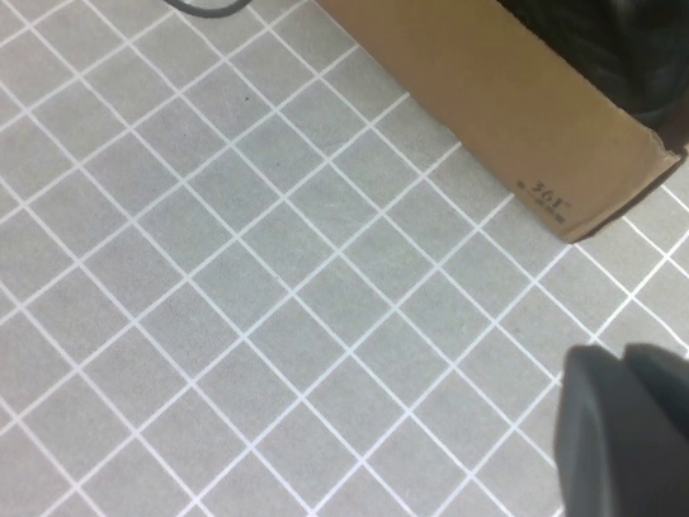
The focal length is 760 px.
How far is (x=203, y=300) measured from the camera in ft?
1.45

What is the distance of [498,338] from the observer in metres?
0.46

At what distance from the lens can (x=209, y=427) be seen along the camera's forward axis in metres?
0.42

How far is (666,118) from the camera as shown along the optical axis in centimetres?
38.5

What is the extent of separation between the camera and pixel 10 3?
0.49 metres

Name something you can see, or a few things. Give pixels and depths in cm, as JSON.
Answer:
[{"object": "bare tiled counter", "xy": [207, 300], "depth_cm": 44.3}]

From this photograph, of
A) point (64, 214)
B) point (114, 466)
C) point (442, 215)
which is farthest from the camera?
point (442, 215)

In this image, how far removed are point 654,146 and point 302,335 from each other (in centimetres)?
21.2

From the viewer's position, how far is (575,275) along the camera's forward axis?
1.599 feet

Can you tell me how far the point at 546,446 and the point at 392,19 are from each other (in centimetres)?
27.2

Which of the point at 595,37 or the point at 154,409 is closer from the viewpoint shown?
the point at 595,37

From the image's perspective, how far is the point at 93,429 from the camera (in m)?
0.41

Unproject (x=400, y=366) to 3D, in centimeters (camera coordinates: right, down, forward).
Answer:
(3.3, 6.3, 44.8)

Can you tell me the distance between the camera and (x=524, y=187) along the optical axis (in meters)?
0.49

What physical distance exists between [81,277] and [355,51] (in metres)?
0.23

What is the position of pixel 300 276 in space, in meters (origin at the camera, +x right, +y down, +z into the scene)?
(-0.027, 0.011, 0.457)

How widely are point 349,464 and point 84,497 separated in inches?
5.55

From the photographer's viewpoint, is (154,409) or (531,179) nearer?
(154,409)
